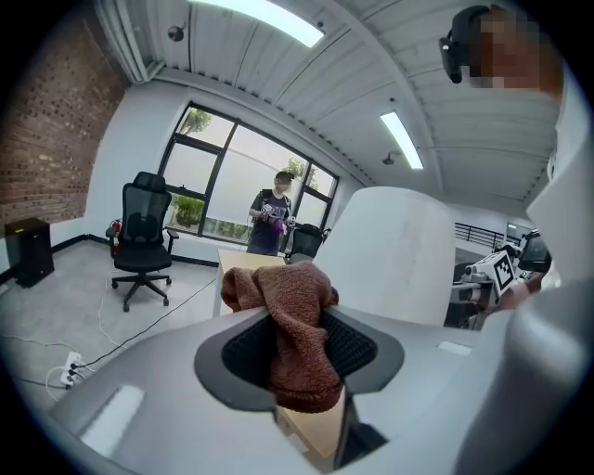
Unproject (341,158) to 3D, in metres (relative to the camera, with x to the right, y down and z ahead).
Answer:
(1.014, -1.794, 2.898)

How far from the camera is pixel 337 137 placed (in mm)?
2360

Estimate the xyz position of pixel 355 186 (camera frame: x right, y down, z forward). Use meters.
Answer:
(1.568, -1.330, 3.510)

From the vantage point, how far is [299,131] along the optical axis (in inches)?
88.51

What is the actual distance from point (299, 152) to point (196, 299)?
10.341 feet

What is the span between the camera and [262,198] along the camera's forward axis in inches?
61.03

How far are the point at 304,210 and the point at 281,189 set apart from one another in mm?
1649

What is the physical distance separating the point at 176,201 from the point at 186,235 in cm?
59.2

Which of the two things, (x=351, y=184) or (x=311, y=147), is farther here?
(x=351, y=184)

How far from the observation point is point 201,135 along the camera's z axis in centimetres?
180.8

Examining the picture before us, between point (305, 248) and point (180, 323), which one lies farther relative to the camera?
point (305, 248)

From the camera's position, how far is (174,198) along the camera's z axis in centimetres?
186.0

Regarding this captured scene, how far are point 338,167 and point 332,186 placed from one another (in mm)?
541

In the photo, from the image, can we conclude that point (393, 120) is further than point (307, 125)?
No

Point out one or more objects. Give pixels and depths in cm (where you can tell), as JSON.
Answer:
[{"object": "shade", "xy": [394, 255]}, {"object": "person", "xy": [271, 218], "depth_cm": 142.9}, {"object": "cloth", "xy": [292, 320]}]

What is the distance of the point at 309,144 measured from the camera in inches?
100.14

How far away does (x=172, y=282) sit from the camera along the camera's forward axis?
1.323 m

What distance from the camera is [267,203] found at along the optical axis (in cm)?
154.4
